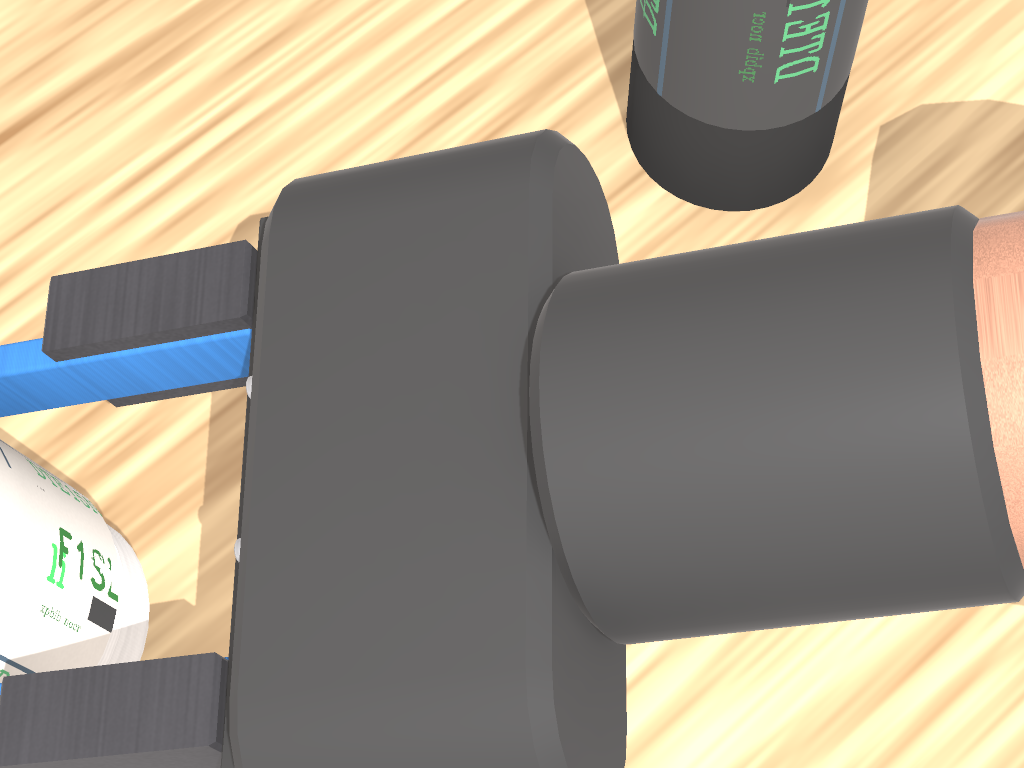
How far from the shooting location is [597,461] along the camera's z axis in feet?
1.158

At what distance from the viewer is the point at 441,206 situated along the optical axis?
397 millimetres

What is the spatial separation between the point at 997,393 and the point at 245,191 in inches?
11.74

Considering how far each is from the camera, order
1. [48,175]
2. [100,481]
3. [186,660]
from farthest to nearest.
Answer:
[48,175] → [100,481] → [186,660]

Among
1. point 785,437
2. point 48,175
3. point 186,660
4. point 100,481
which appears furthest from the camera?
point 48,175

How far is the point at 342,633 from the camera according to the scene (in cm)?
36.7

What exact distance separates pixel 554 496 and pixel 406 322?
0.053m

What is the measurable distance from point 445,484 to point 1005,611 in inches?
8.25

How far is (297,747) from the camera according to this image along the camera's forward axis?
364mm

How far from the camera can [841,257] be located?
35.3 cm

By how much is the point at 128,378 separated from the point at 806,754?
192 millimetres

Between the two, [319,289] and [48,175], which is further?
[48,175]

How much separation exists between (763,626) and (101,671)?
0.127 m

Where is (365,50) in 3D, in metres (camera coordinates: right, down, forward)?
(-0.043, -0.098, 0.606)

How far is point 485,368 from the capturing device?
378mm

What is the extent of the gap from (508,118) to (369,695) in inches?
10.62

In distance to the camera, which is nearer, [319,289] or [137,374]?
[319,289]

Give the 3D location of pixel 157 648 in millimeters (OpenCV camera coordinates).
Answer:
(-90, 67, 519)

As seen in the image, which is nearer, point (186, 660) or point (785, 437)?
point (785, 437)

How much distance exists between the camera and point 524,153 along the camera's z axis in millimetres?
398

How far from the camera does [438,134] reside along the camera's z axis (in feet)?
1.942

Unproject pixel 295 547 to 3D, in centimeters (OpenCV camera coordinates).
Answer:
(-4.0, 3.0, 37.8)

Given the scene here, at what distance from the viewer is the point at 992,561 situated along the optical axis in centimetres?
34.2
